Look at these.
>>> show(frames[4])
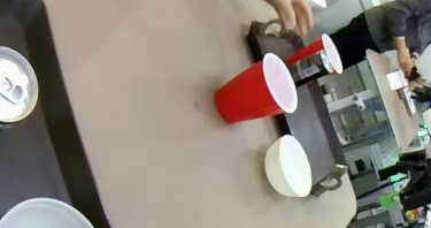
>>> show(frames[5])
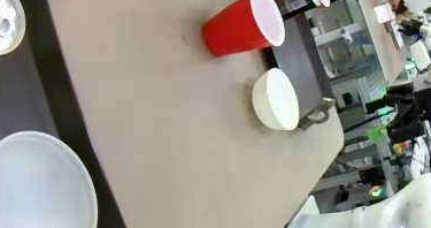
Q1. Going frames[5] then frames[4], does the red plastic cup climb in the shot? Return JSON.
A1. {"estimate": "no"}

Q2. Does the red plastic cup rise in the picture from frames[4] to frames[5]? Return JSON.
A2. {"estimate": "yes"}

